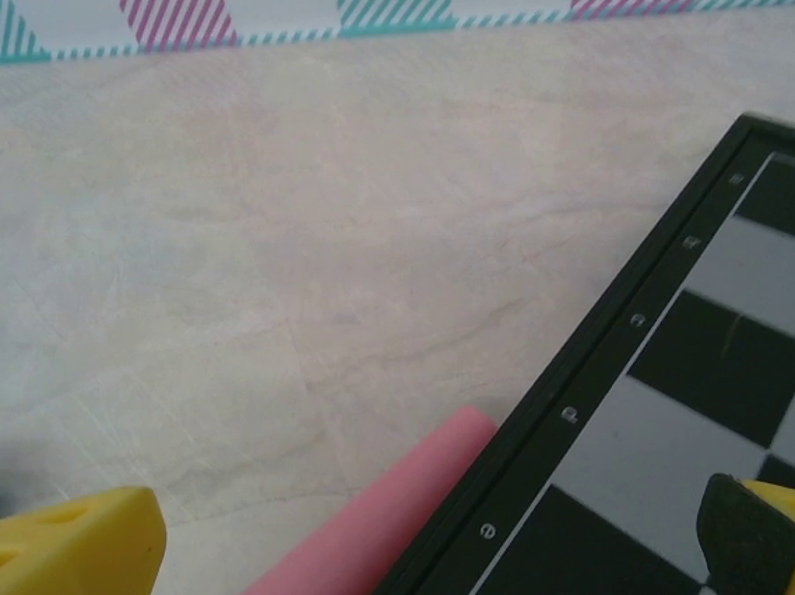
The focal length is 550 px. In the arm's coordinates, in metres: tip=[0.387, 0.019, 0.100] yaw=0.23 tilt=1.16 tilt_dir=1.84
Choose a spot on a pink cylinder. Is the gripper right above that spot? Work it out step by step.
Pink cylinder: pixel (349, 557)
Going straight down, the gripper lands at: (456, 586)
Offset right in the image ≈ -0.029 m
Offset up in the image ≈ 0.010 m
Image right, in the arm's axes = (cos(yaw), sin(yaw)) = (cos(0.23), sin(0.23)) = (0.974, 0.228)
Image up, in the arm's axes = (-sin(yaw), cos(yaw)) = (-0.228, 0.974)
Move = offset right × image right + offset up × image up = -0.029 × (0.974, 0.228) + 0.010 × (-0.228, 0.974) = (-0.031, 0.003) m
Target = tip + move = (0.387, 0.019) + (-0.031, 0.003) = (0.356, 0.022) m
Distance to move = √((-0.031)² + 0.003²) = 0.031 m
Lined up (within 0.02 m)? 0.031 ≥ 0.02, so no
